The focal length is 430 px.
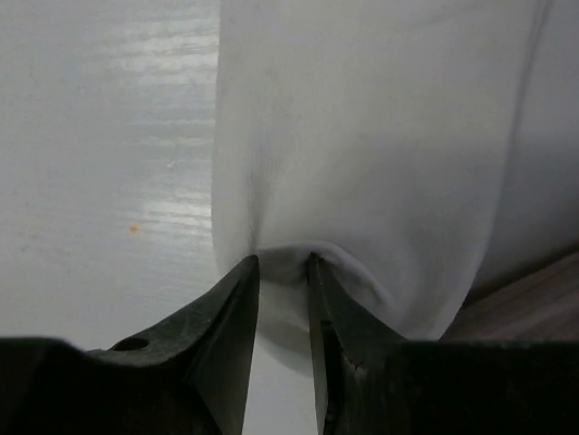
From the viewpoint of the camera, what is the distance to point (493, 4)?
0.10 meters

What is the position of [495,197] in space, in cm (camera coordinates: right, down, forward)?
(5.9, -0.6, 12.0)

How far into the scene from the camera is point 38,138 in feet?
0.53

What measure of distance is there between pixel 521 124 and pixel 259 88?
75 millimetres

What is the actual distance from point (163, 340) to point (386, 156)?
0.08 meters

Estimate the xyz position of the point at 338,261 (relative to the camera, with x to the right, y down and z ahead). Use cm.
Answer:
(1.6, 1.4, 13.5)

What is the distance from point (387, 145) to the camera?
122mm

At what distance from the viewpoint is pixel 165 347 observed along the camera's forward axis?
0.241 feet

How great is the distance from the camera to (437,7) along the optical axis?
109 millimetres

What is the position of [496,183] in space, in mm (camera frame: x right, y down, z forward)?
(59, -10, 119)

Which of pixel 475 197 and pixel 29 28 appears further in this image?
pixel 29 28

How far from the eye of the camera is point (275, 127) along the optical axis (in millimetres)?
131

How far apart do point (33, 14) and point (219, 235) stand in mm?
98

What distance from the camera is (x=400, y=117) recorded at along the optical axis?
0.12 meters

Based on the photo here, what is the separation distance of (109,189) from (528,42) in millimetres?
145

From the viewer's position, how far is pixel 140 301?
7.04 inches

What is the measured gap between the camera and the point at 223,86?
0.14 metres

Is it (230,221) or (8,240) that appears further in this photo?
(8,240)

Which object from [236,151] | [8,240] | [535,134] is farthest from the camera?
[8,240]

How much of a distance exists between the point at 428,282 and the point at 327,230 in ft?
0.12

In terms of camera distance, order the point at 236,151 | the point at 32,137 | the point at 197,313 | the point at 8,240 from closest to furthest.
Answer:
1. the point at 197,313
2. the point at 236,151
3. the point at 32,137
4. the point at 8,240

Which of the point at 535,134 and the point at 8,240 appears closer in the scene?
the point at 535,134

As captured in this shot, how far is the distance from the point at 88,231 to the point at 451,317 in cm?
14.0
